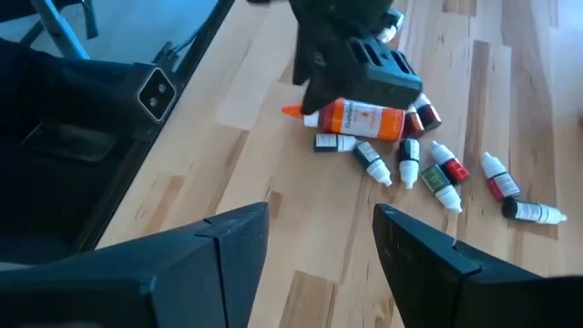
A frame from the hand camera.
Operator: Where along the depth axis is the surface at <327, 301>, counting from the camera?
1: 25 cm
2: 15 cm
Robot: 1
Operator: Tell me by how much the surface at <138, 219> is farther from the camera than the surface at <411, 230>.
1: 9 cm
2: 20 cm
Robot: 2
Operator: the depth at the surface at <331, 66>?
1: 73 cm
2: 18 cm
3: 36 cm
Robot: 2
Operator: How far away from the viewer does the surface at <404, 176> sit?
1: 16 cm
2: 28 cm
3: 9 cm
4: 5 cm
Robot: 2
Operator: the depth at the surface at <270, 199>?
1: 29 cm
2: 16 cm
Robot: 1
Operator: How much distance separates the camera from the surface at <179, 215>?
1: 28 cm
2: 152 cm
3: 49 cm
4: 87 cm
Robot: 1
